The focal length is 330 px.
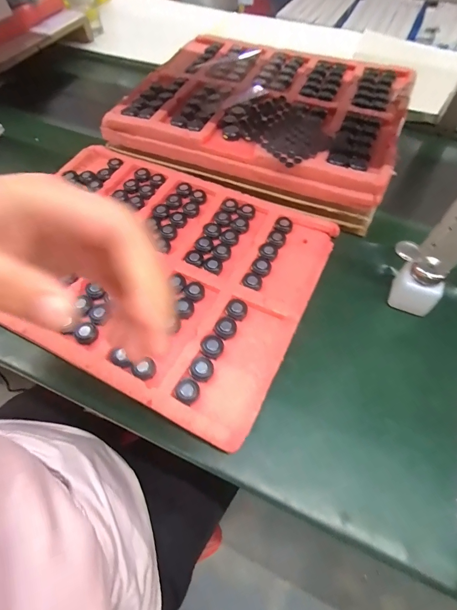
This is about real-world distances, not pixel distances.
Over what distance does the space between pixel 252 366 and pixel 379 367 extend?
169 mm

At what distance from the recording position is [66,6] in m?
0.970

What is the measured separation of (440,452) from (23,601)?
413 mm

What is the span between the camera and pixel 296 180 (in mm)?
527

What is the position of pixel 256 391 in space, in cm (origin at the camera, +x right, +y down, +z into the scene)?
(3.3, 10.6, 40.6)

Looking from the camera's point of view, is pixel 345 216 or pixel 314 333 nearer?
pixel 314 333

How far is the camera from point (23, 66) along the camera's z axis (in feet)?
2.765

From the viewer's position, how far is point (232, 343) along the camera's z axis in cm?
43.4

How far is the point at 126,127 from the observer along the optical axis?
0.583 m

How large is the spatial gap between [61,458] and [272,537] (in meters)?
0.842

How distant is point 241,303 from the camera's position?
0.463m

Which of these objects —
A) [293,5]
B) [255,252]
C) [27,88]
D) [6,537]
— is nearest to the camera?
[6,537]

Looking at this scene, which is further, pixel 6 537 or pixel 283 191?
pixel 283 191

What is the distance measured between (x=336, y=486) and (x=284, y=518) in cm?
75.2

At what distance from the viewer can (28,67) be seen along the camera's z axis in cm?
86.4

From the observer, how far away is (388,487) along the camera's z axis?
374 mm

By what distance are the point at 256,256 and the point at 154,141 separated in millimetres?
294

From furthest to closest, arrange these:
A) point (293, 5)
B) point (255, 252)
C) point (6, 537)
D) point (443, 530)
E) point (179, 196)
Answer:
point (293, 5), point (179, 196), point (255, 252), point (443, 530), point (6, 537)

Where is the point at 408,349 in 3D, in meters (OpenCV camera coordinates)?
(0.242, 0.060, 0.454)

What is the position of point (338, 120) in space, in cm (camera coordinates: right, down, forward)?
(18.5, -31.3, 56.5)

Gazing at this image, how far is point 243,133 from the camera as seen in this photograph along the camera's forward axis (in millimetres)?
548

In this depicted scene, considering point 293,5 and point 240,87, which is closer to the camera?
point 240,87

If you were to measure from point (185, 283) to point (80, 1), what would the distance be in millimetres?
1081
